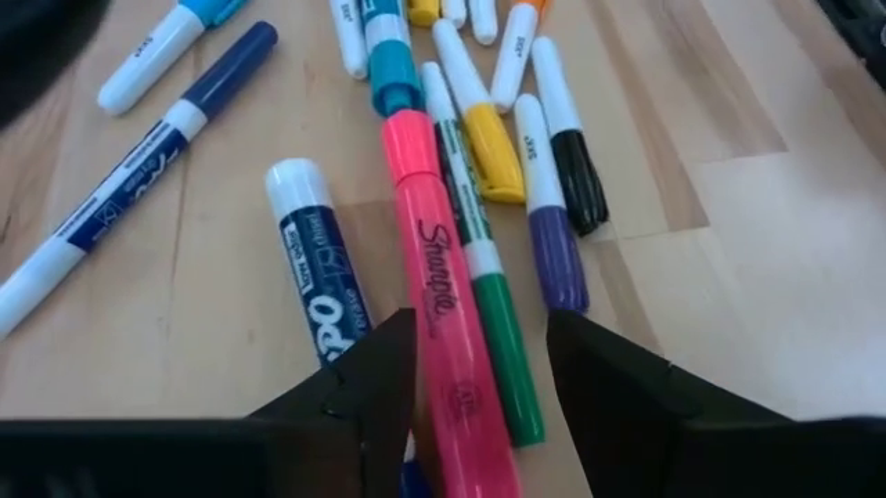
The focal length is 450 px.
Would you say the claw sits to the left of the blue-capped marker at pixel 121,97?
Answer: no
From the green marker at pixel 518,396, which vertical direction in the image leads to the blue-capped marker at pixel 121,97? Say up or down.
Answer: up
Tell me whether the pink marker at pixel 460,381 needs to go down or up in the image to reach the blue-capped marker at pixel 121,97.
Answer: up
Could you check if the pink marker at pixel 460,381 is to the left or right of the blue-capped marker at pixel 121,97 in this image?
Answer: right
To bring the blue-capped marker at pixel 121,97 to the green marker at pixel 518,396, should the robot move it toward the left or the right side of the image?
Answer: right
